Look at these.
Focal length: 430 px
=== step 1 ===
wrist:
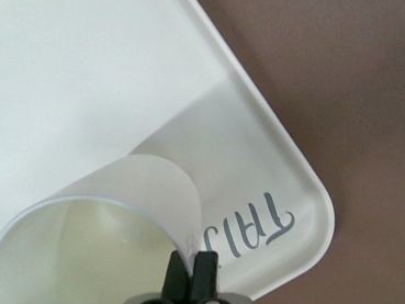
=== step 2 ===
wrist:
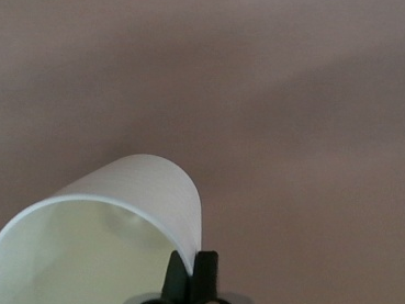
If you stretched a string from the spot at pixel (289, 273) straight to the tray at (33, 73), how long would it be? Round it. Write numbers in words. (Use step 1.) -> Seventeen centimetres
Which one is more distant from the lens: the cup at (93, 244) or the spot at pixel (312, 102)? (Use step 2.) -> The spot at pixel (312, 102)
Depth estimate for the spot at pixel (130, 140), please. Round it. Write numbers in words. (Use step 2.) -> Thirty-four centimetres
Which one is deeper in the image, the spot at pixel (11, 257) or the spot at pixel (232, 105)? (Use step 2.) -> The spot at pixel (232, 105)
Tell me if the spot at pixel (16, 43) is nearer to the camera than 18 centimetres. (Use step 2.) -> No
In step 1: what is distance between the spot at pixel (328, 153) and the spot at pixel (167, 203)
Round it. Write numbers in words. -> Ten centimetres
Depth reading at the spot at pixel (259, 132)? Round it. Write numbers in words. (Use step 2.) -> Thirty-three centimetres
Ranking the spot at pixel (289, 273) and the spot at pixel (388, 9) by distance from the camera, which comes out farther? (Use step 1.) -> The spot at pixel (289, 273)
